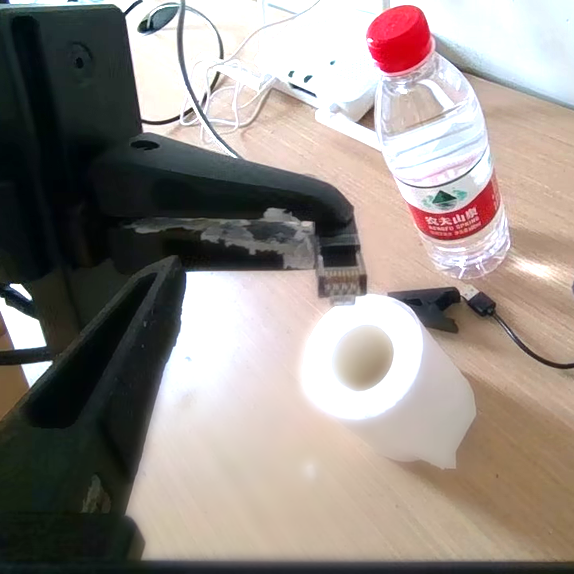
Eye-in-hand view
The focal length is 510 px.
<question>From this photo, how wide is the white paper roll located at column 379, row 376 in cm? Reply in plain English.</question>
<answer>About 7.2 cm, judging by the image.</answer>
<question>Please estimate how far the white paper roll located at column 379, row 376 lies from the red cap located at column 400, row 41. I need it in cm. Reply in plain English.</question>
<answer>Somewhere around 18.9 cm.</answer>
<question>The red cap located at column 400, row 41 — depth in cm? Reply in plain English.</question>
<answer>The depth is 27.6 cm.</answer>
